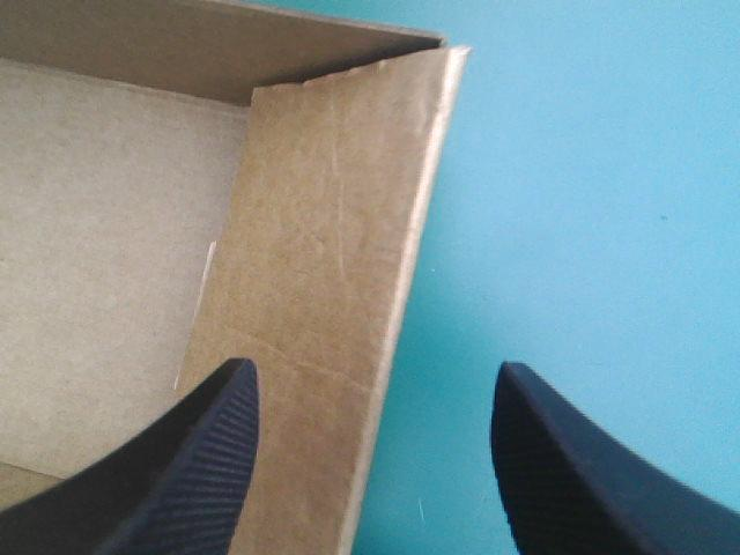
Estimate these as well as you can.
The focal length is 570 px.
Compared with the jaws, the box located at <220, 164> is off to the left.
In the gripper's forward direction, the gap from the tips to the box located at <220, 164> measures 149 mm.
